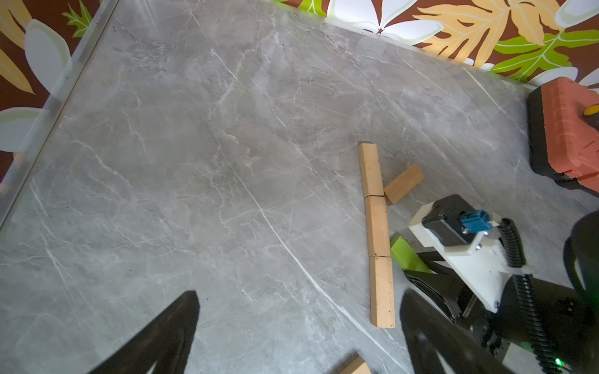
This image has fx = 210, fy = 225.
Lateral offset, tool tip to the smooth plain-wood plank located at column 377, row 223 in centimeters? No need to be exact.
=> Right by 11 cm.
Give the straight-line distance between the green block and the tool tip. I need it in centimeters. No need to be exact.
=> 24 cm.
If the hand keeps moving straight where it points, how far until the fingertips are level with the smooth plain-wood plank located at column 377, row 223 in centimeters? No need to be exact.
=> 17 cm.
